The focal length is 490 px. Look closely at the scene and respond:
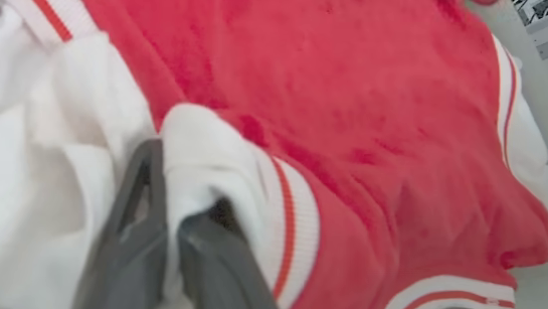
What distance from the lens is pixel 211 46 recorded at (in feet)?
0.490

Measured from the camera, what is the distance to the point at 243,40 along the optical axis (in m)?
0.172

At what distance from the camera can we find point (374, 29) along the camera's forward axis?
0.246 metres

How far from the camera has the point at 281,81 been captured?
182 mm

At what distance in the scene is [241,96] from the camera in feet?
0.531

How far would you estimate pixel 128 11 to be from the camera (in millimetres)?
133

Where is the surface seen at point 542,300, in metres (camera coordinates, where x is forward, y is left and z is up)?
(0.325, -0.149, -0.080)

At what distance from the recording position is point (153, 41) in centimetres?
13.8

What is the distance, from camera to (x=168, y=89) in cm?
13.1

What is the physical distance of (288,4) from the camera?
202 millimetres
